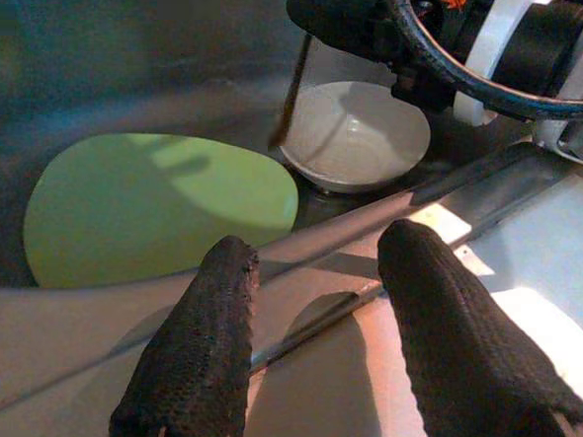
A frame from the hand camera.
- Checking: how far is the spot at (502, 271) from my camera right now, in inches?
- About 5.3 in from the camera.
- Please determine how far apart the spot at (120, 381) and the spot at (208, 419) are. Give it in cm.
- That's roughly 3.9 cm.
